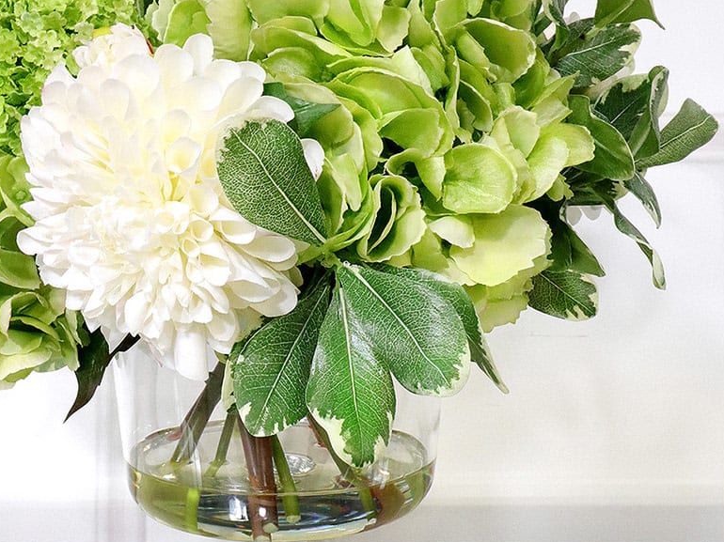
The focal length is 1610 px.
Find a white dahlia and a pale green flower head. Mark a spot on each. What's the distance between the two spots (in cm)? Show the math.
White dahlia: pixel (152, 197), depth ≈ 67.3 cm
Pale green flower head: pixel (396, 76), depth ≈ 69.5 cm
Difference across the image ≈ 11.6 cm
Depth difference = 69.5 - 67.3 = 2.2 cm
Total distance = √(difference across the image² + depth difference²) = √(11.6² + 2.2²) = 11.8 cm
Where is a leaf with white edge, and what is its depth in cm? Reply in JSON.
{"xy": [350, 386], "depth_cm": 68.4}
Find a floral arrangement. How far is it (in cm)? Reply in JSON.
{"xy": [257, 158], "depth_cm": 66.9}
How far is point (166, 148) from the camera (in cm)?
67.5
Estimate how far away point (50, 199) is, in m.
0.684
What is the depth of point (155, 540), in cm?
113.9
